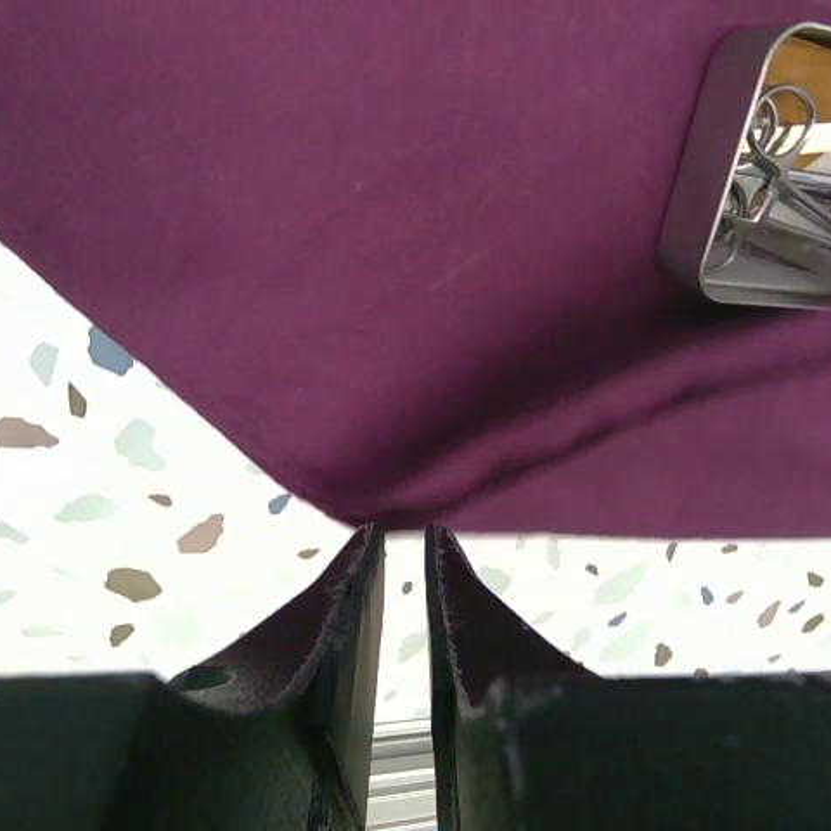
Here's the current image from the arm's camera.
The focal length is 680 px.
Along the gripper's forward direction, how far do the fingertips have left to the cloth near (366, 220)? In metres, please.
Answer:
0.113 m
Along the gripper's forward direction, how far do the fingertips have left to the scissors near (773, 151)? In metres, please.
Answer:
0.150 m
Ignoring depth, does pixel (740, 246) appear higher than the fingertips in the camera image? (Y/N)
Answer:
Y
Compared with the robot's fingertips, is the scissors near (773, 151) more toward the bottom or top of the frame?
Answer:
top
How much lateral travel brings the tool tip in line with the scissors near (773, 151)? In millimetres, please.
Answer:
right by 127 mm
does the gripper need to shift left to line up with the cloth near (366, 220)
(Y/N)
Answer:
Y
